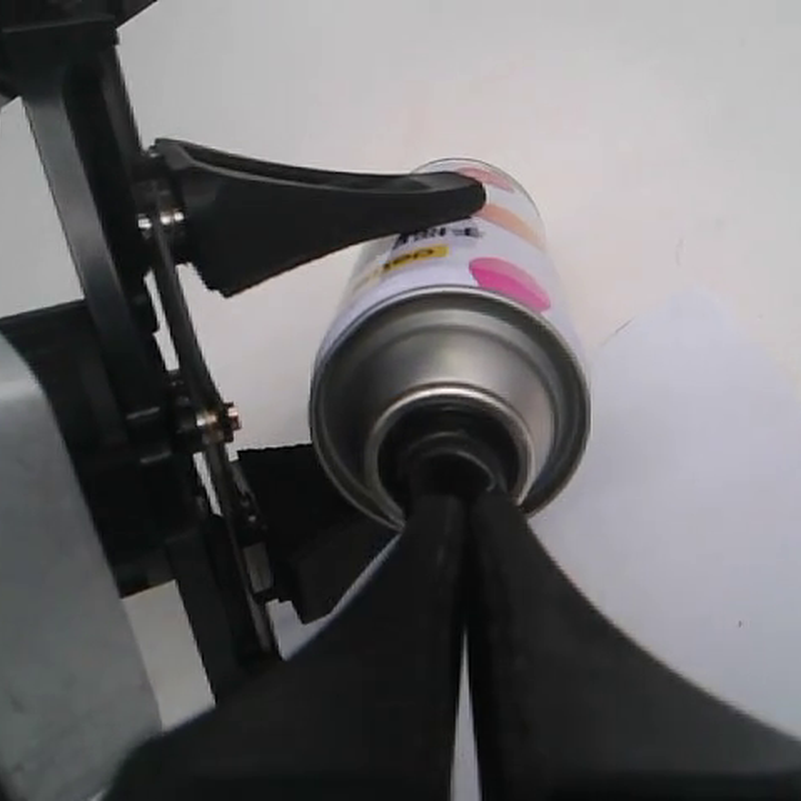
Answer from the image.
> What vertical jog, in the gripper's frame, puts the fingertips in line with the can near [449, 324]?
2.8cm up.
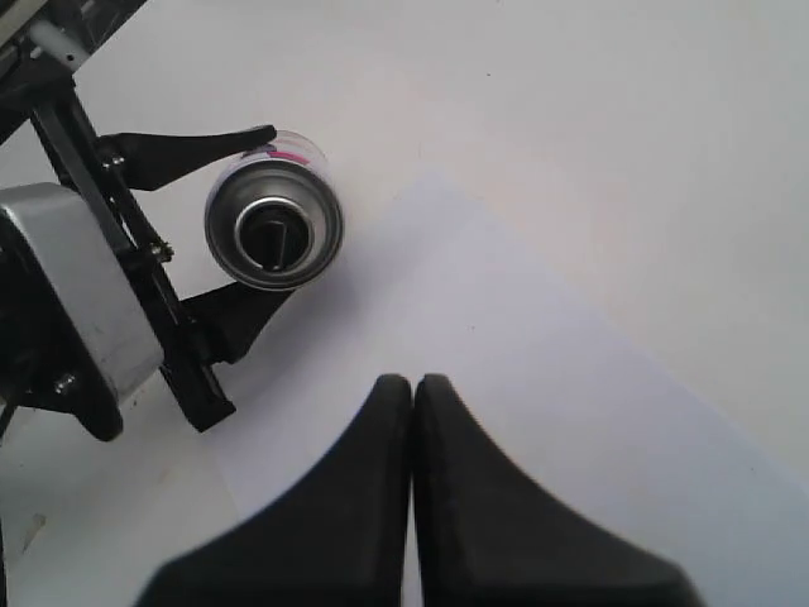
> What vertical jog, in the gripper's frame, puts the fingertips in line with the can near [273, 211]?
1.1cm up.
